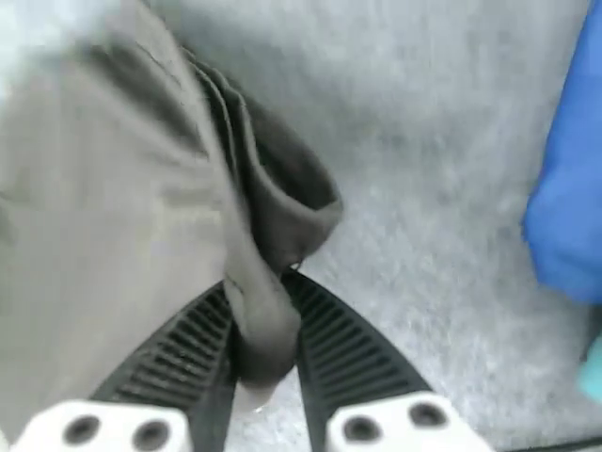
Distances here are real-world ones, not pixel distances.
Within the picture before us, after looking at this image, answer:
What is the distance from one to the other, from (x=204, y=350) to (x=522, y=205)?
5.16 inches

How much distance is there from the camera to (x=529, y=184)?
15.5cm

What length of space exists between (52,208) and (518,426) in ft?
0.66

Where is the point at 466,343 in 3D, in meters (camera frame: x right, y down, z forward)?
(0.068, 0.049, 0.170)

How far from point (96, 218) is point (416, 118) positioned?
127 mm

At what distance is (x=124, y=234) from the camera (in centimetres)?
16.0

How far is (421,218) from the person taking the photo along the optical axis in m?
0.17

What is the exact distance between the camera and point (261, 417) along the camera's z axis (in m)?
0.20

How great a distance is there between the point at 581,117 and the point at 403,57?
0.06m

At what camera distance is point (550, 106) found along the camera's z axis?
149 millimetres

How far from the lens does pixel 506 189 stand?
0.518 ft

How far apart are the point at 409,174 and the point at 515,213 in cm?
4.1

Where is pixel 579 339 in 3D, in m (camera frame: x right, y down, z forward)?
(0.106, 0.045, 0.159)

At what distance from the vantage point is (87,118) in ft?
0.51

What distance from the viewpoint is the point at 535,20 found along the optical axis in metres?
0.15

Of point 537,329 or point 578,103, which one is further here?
point 537,329

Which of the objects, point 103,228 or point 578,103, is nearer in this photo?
point 578,103

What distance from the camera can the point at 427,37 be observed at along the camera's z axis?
15.6 centimetres

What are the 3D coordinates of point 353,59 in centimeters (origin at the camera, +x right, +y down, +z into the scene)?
(2.2, -6.1, 16.4)

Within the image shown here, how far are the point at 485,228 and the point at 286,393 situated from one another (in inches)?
4.45
